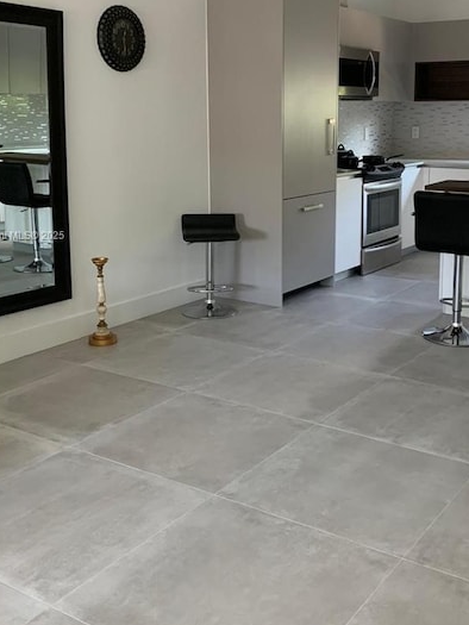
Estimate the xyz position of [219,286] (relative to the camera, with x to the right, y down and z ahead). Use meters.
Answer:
(-0.10, -0.19, 5.66)

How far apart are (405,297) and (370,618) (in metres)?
3.80

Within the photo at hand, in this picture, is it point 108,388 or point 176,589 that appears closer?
point 176,589

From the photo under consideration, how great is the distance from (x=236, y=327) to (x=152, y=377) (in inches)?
40.0

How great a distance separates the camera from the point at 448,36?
7.15 meters

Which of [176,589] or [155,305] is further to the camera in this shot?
[155,305]

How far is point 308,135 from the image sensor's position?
5530 millimetres

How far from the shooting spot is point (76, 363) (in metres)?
4.41

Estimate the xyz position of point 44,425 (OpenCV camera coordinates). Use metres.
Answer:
(-0.83, 0.49, 3.59)

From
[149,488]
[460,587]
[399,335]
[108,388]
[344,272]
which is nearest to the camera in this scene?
[460,587]

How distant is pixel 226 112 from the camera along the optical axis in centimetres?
543

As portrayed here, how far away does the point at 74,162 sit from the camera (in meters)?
4.60

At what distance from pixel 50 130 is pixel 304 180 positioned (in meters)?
1.91

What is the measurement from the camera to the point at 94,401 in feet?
12.7

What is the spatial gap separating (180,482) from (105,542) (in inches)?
17.4

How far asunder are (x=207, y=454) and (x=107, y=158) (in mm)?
2263

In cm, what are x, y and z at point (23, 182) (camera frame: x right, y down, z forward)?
(-114, -71, 427)

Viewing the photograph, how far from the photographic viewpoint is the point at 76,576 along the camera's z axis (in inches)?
97.9

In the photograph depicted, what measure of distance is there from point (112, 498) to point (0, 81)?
231 centimetres

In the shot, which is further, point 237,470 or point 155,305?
point 155,305

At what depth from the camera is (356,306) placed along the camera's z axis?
219 inches

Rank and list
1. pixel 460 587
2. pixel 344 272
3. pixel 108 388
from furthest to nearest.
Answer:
pixel 344 272 > pixel 108 388 > pixel 460 587

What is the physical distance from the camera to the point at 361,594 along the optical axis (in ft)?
7.69
